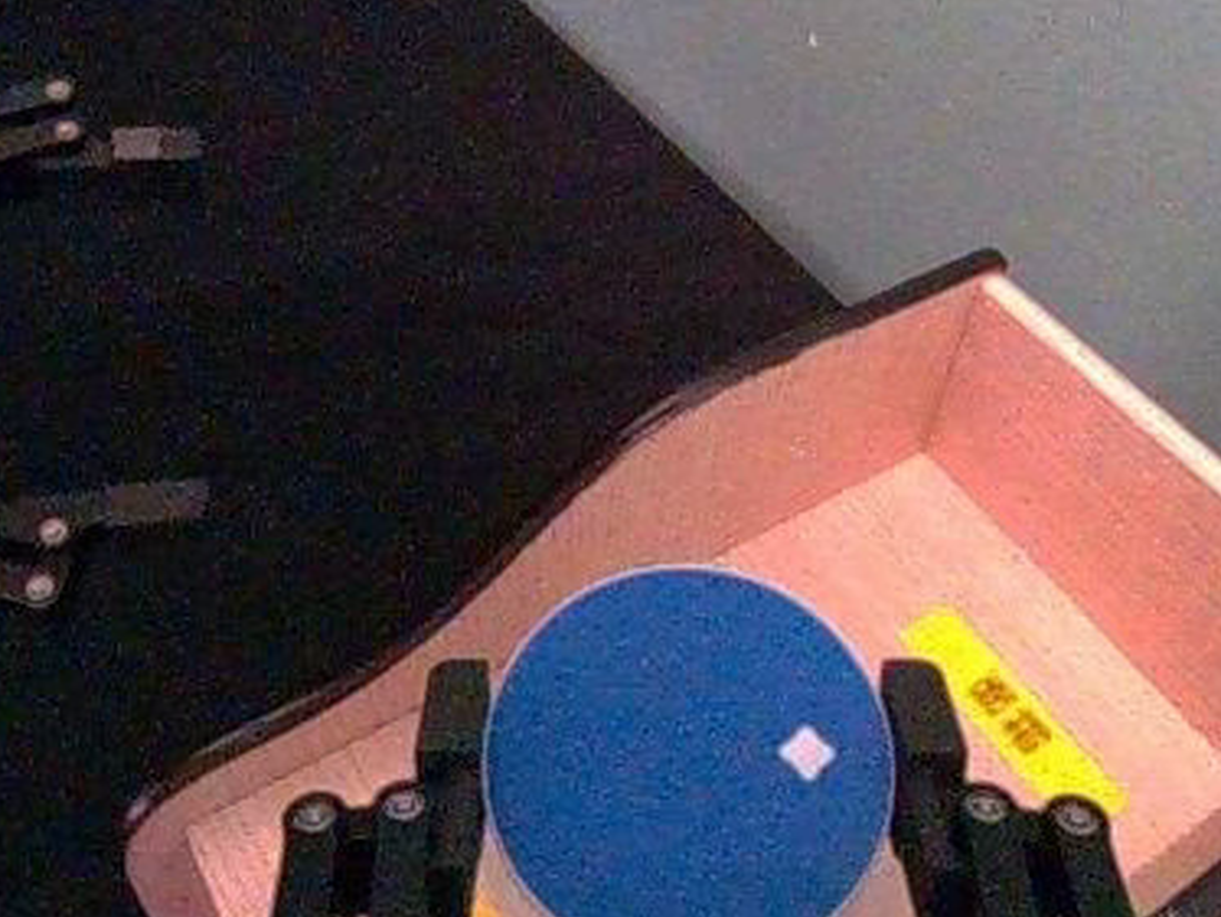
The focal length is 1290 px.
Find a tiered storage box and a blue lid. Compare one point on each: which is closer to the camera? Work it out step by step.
Tiered storage box: pixel (1157, 468), depth ≈ 23.2 cm
Blue lid: pixel (667, 758), depth ≈ 15.0 cm
Comparison: 15.0 < 23.2
Closer to the camera: blue lid
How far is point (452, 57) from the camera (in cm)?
55.0
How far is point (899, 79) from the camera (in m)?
0.40
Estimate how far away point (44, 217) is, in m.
0.46
